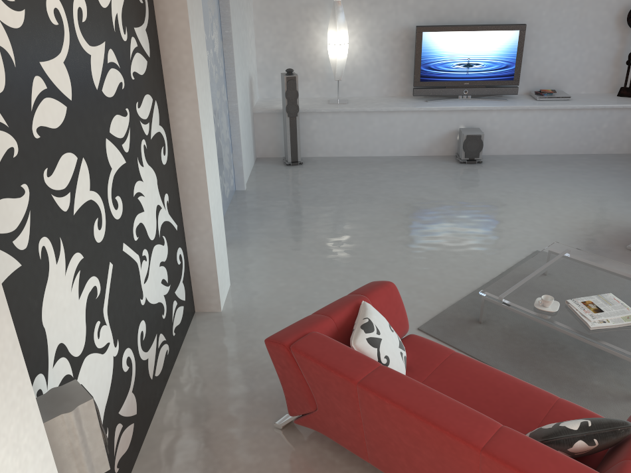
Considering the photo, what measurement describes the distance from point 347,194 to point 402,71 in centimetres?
228

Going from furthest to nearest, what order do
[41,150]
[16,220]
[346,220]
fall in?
[346,220]
[41,150]
[16,220]

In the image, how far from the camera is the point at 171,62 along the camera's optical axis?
12.0ft

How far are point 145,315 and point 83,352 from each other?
31.4 inches

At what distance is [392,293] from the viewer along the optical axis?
11.2 feet

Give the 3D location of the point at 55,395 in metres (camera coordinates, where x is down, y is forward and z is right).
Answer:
(0.53, 1.98, -0.87)

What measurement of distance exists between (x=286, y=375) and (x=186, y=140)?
69.0 inches

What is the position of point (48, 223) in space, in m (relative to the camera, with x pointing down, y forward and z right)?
(-0.05, 2.24, -1.01)

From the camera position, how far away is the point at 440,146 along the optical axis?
7.63m

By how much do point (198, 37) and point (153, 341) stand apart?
1935mm

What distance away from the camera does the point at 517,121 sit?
24.5 ft

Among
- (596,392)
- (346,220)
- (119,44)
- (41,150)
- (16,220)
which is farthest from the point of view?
(346,220)

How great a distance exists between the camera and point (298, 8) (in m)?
7.52

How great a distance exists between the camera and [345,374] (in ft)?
8.60

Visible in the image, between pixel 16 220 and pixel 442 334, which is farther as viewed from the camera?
pixel 442 334

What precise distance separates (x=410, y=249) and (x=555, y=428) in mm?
3048

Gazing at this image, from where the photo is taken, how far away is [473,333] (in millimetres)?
4102

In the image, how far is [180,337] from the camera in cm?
406

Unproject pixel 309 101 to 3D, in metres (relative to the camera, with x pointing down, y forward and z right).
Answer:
(-1.80, 7.81, -0.07)

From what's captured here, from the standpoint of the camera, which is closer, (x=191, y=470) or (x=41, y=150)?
(x=41, y=150)

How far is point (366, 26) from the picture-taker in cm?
759

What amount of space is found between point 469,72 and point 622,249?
3322 millimetres

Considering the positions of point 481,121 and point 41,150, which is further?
point 481,121
